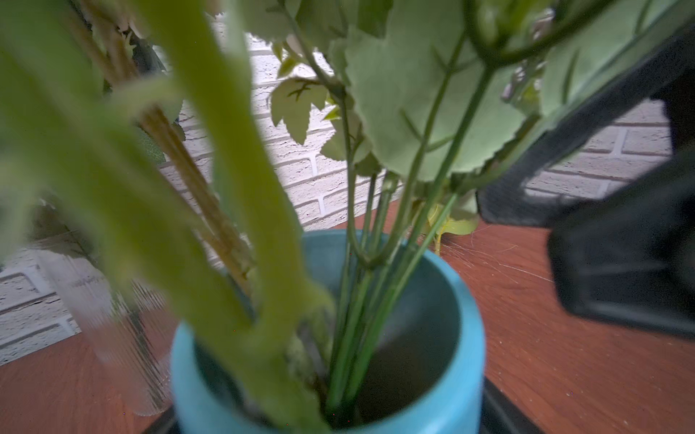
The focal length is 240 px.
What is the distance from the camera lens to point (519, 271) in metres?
0.381

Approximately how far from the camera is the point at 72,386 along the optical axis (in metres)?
0.303

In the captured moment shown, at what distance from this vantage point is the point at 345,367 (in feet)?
0.262

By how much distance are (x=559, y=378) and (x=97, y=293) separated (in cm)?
45.1

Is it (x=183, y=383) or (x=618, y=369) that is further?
(x=618, y=369)

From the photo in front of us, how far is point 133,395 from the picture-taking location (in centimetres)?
25.3

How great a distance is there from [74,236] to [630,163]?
31.42 inches

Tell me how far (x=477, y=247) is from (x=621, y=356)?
220 millimetres

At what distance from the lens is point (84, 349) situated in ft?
1.153

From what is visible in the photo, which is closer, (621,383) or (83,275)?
(83,275)

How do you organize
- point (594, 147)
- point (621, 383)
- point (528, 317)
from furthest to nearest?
1. point (594, 147)
2. point (528, 317)
3. point (621, 383)

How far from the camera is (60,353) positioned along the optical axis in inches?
13.78

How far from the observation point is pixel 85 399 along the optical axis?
28.5 centimetres

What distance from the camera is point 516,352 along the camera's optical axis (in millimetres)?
270

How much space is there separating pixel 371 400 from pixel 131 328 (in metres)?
0.256

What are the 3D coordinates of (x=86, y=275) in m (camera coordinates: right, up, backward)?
(-0.225, -0.042, -0.213)

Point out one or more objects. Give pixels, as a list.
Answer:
- clear ribbed glass cylinder [113, 320]

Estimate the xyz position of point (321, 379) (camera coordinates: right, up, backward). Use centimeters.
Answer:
(-0.7, -5.1, -8.5)
